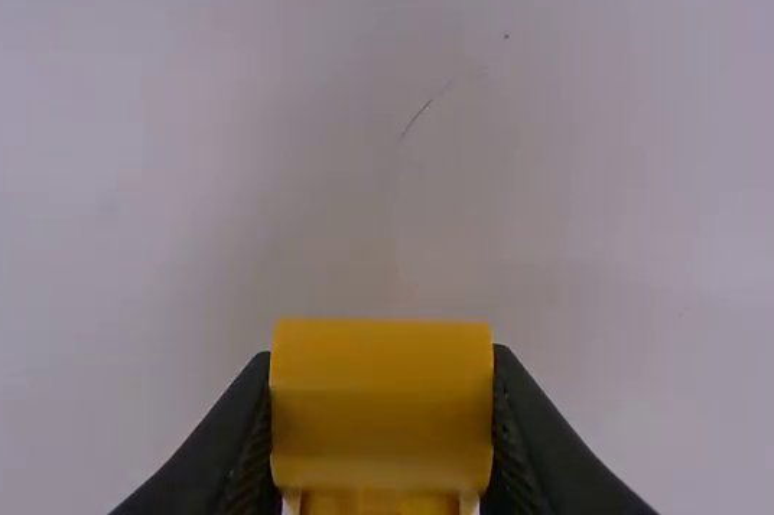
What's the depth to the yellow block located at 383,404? 8 centimeters
